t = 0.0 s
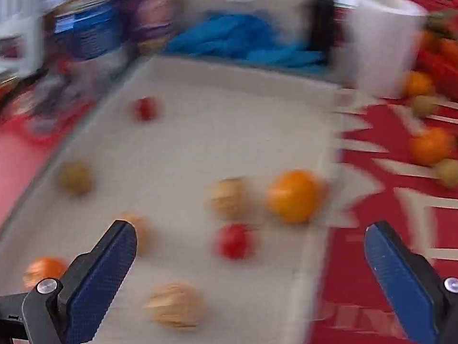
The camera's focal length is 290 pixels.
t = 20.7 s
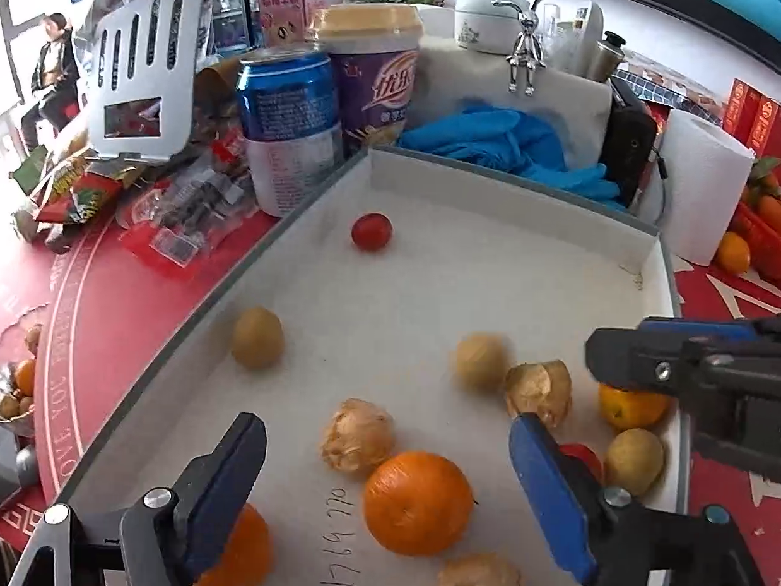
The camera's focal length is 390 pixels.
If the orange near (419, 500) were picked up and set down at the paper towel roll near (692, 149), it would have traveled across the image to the right.
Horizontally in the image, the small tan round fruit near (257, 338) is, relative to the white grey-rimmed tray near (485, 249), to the left.
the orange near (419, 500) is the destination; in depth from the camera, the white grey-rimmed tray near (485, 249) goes closer
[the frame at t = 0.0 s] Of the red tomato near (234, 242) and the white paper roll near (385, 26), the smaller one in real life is the red tomato.
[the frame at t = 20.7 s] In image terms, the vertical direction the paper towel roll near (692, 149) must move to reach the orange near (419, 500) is down.
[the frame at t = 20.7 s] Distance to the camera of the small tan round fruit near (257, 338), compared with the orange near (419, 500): farther.
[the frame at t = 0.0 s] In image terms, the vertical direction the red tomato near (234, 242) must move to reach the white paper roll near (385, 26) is up.
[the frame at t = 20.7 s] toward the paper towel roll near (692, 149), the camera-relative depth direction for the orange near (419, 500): farther
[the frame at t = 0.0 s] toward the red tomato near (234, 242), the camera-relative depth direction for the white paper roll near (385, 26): closer
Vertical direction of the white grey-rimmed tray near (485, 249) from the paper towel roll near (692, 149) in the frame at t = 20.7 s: down
